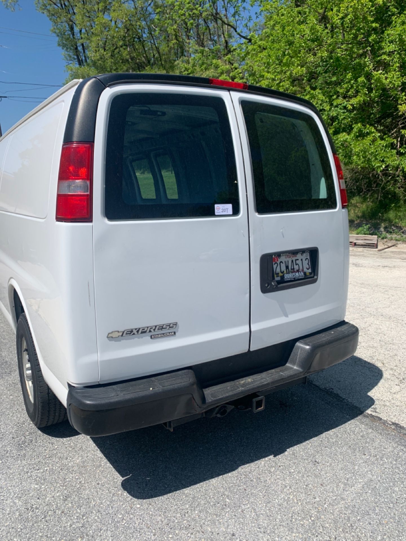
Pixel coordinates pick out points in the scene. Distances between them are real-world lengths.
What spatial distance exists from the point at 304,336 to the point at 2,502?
6.94 feet

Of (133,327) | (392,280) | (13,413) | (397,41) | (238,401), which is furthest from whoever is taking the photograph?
(397,41)

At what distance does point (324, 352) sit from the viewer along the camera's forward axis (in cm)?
294

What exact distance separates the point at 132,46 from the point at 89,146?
105 ft

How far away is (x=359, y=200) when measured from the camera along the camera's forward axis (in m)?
14.5

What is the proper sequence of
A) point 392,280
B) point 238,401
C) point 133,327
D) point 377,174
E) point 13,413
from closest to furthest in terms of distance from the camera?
point 133,327
point 238,401
point 13,413
point 392,280
point 377,174

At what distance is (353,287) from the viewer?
7254 mm

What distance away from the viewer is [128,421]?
2.25 meters

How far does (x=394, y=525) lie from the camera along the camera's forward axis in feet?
7.32

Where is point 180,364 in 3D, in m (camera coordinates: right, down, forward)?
(-0.13, 0.54, 2.49)

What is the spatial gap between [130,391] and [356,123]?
40.0ft

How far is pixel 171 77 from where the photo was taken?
8.16 ft

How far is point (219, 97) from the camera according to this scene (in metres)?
2.64

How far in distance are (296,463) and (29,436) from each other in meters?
1.87

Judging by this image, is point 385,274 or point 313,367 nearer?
point 313,367

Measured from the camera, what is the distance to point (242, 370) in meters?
2.80

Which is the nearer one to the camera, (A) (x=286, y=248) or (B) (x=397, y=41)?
(A) (x=286, y=248)

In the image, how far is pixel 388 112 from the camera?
12398 mm

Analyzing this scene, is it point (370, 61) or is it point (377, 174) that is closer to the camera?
point (370, 61)

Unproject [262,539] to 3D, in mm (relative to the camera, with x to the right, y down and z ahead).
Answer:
(297, 1344, 2166)

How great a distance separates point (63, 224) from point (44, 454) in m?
1.68

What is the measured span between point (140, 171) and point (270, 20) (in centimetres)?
1494

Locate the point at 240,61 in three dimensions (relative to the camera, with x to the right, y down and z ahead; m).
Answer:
(1.77, -9.90, 20.59)
